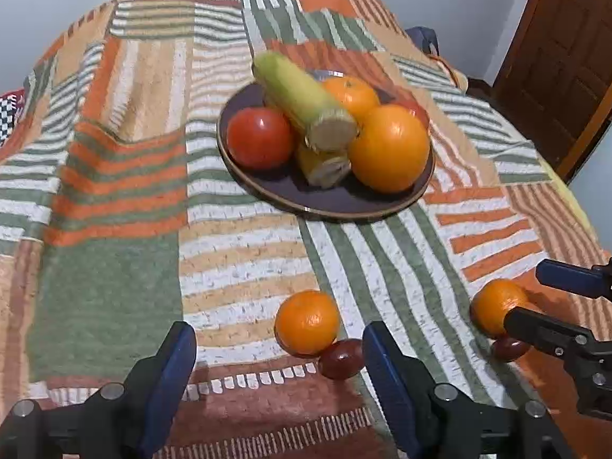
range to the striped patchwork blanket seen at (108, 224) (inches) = 8.5
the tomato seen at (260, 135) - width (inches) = 2.0
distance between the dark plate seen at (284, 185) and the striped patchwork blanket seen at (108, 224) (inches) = 5.4
